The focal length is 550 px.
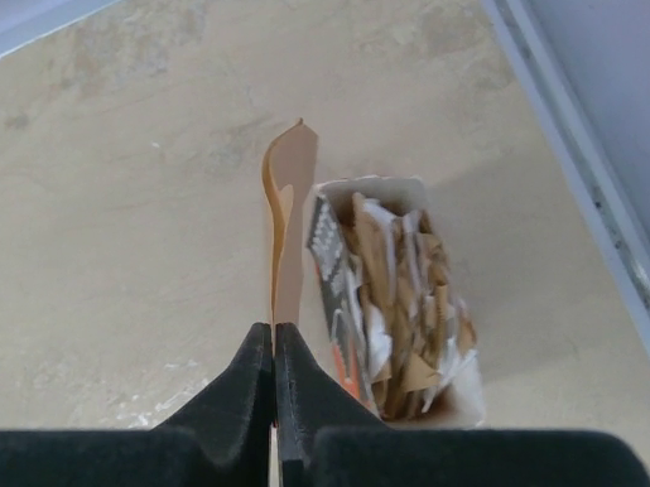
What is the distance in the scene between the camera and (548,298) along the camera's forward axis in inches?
16.03

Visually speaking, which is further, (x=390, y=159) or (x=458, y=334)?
(x=390, y=159)

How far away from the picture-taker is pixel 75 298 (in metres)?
0.439

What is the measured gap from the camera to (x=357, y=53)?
0.459m

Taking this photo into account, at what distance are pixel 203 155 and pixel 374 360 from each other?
0.255 metres

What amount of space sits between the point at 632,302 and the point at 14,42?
0.562 meters

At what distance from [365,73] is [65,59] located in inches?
10.59

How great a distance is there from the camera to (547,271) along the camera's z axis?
0.411 metres

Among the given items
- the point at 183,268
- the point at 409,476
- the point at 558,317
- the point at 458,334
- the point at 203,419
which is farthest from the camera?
the point at 183,268

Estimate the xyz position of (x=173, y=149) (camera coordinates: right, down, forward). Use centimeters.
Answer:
(-12.8, -7.9, 45.7)

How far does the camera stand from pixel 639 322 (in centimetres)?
40.4

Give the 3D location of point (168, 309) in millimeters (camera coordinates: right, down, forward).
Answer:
(-126, 53, 430)

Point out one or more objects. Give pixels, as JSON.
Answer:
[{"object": "coffee filter", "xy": [287, 205]}]

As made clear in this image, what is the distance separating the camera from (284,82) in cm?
46.0

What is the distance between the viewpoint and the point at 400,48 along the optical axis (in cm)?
45.6

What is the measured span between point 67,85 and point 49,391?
0.880ft

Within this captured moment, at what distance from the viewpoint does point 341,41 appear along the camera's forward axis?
0.462 m

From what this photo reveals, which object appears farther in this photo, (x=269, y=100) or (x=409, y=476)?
(x=269, y=100)
